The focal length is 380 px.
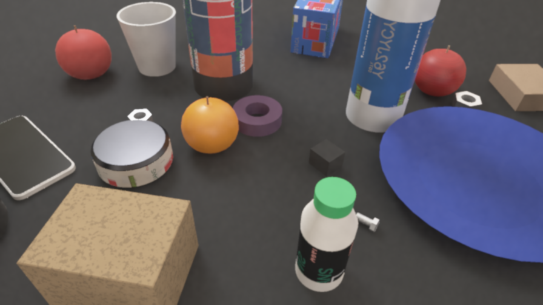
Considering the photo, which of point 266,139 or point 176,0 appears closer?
point 266,139

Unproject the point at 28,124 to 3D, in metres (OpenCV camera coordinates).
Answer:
(-0.308, -0.036, 0.487)

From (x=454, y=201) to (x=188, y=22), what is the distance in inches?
14.97

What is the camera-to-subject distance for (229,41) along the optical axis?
488 mm

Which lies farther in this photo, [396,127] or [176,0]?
[176,0]

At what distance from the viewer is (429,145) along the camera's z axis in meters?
0.480

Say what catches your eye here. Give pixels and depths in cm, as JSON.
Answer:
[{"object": "nut", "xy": [466, 100], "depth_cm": 55.1}, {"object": "plate", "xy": [470, 177], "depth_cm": 44.2}, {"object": "can", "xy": [132, 153], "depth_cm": 41.4}, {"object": "box", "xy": [520, 85], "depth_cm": 54.2}]

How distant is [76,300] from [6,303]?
7.2cm

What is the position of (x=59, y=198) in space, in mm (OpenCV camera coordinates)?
(-227, 50, 410)

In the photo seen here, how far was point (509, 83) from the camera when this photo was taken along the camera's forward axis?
55.7 centimetres

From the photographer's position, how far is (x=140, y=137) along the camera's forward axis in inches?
17.04

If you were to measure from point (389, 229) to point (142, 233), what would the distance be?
24.0 cm

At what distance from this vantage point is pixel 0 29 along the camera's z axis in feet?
2.274

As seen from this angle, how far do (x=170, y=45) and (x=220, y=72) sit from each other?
0.366ft

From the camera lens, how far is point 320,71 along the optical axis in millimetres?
615

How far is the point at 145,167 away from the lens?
0.407 metres

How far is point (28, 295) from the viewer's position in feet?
1.085

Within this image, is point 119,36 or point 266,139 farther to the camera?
point 119,36
